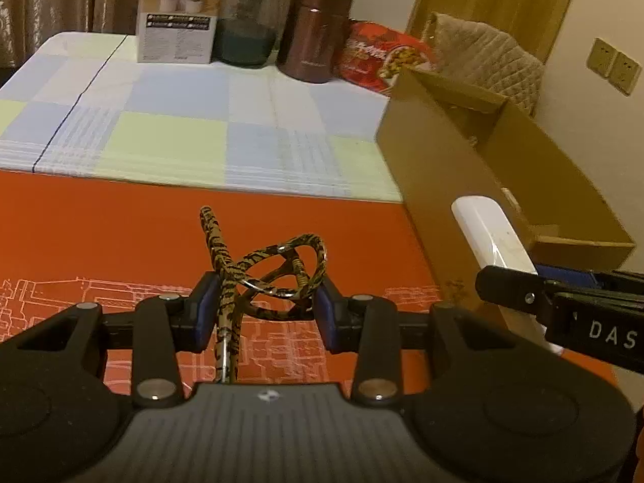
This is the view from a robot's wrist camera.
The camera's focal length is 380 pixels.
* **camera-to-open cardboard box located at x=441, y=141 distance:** 0.374 m.
